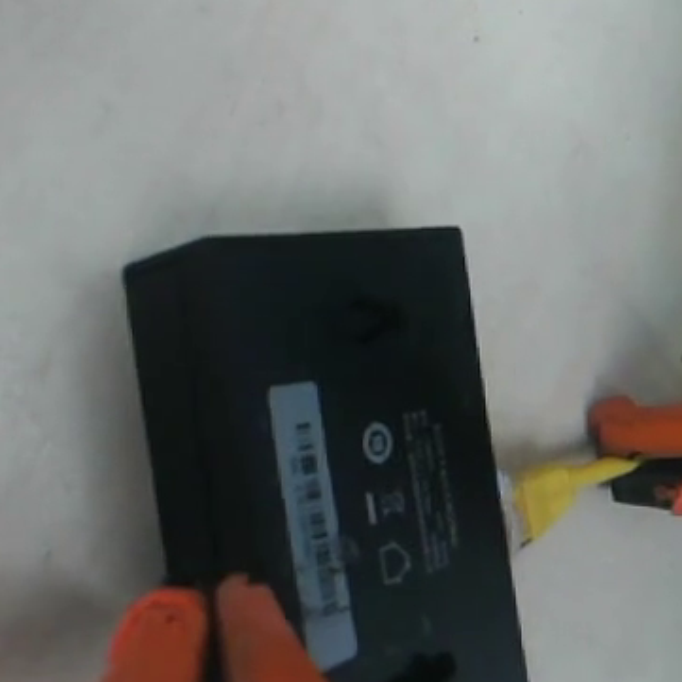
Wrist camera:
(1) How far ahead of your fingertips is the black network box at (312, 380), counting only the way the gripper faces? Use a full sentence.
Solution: The black network box at (312, 380) lies ahead of the gripper tips, along the gripper axis, by 0.6 inches.
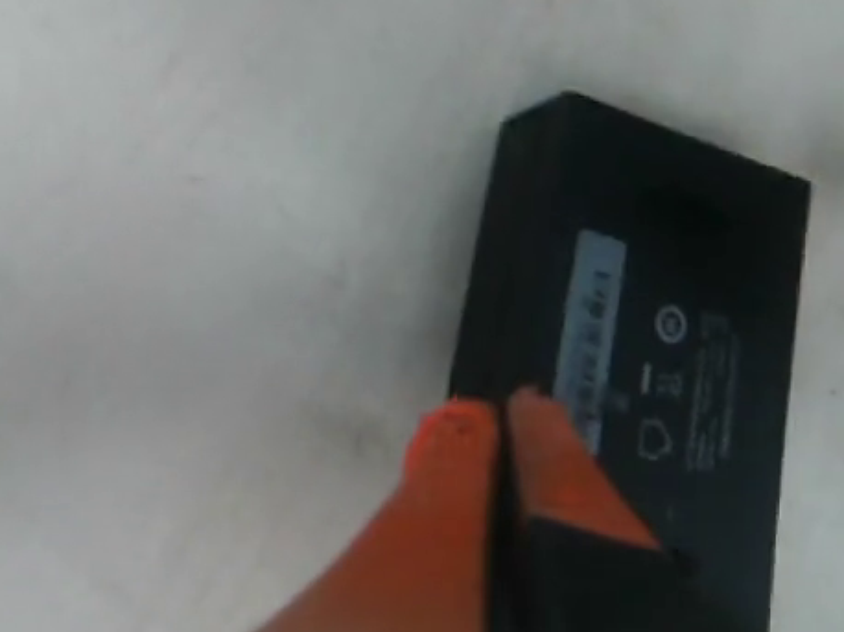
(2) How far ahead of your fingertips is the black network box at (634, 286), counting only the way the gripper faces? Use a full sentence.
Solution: The black network box at (634, 286) lies ahead of the gripper tips, along the gripper axis, by 0.8 inches.
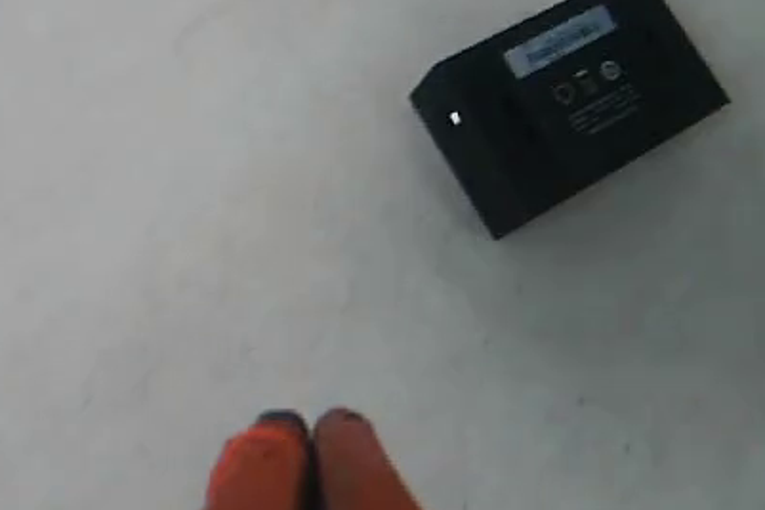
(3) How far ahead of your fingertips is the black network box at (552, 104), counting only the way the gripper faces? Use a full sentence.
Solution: The black network box at (552, 104) lies ahead of the gripper tips, along the gripper axis, by 6.3 inches.
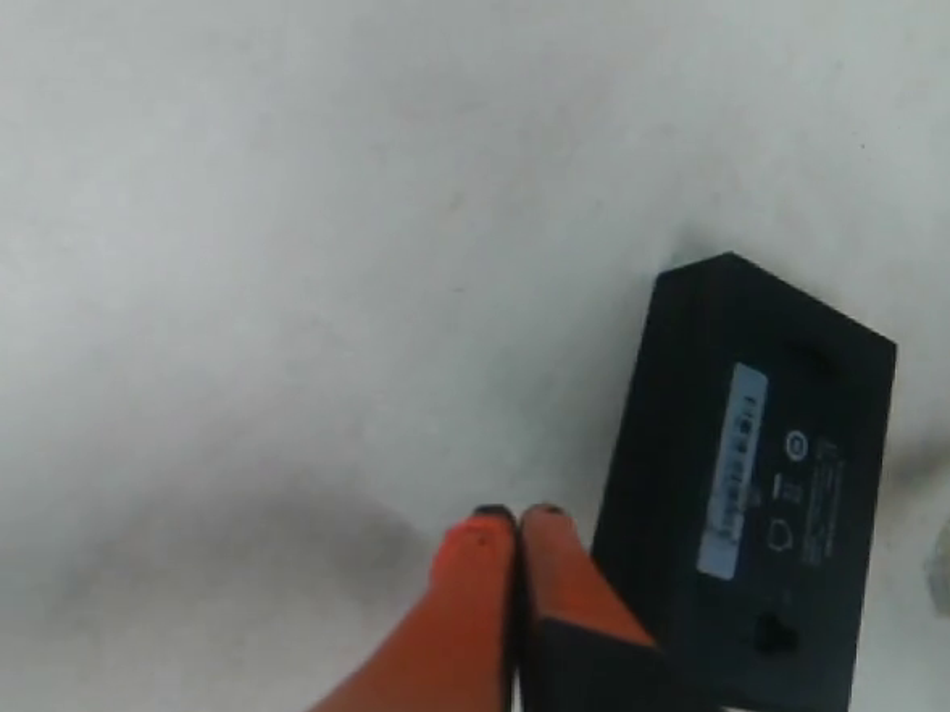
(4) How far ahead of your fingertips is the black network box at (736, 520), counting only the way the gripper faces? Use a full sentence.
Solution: The black network box at (736, 520) lies ahead of the gripper tips, along the gripper axis, by 0.7 inches.
